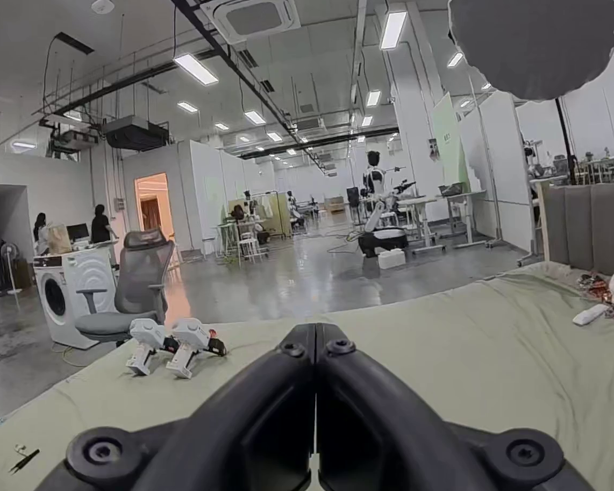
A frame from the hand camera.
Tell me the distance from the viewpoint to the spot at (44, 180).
5.12 m
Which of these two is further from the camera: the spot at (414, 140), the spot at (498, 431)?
the spot at (414, 140)
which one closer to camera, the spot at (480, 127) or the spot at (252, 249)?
the spot at (480, 127)
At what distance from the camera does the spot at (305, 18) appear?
5.34 m
